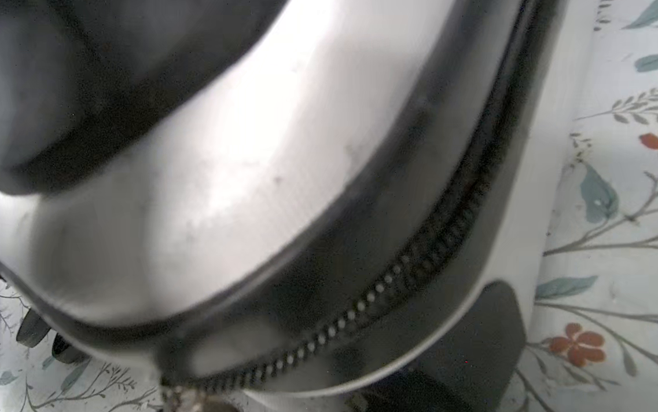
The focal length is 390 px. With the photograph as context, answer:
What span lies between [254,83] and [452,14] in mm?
32

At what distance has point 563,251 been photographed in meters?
0.19

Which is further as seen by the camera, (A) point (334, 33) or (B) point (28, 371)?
(B) point (28, 371)

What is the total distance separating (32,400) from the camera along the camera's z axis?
0.900ft

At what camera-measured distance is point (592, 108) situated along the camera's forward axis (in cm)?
22.4

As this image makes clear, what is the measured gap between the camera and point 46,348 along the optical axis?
0.999 feet

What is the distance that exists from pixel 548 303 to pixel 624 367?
2.9cm

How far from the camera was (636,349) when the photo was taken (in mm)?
161

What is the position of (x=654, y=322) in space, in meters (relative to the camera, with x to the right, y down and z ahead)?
(0.113, 0.039, 0.163)

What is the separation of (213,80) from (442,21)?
3.5cm

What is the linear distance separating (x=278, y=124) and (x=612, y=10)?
27.7 cm

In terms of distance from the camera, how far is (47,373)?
0.938ft

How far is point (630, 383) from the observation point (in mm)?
155

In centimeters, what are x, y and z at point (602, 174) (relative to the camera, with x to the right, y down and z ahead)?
(12.0, -1.3, 20.2)

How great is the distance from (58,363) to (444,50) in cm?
35.9

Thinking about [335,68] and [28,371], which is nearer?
[335,68]

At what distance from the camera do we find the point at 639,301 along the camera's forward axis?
0.17 metres

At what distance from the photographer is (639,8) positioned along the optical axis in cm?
24.9

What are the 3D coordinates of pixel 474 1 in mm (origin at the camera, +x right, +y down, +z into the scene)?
(22, -30, 67)
